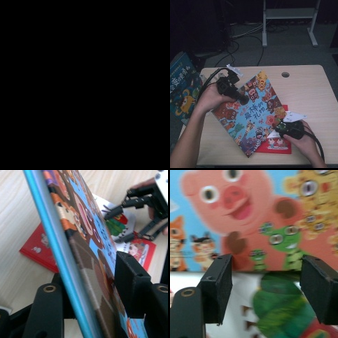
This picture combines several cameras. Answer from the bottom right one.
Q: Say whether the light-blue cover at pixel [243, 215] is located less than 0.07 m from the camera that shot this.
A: No.
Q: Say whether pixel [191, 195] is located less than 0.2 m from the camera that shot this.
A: Yes.
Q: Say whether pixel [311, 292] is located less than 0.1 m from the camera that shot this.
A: Yes.
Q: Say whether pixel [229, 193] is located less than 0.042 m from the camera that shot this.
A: No.
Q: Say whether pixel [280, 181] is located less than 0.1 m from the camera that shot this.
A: Yes.
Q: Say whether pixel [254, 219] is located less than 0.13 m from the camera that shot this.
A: Yes.
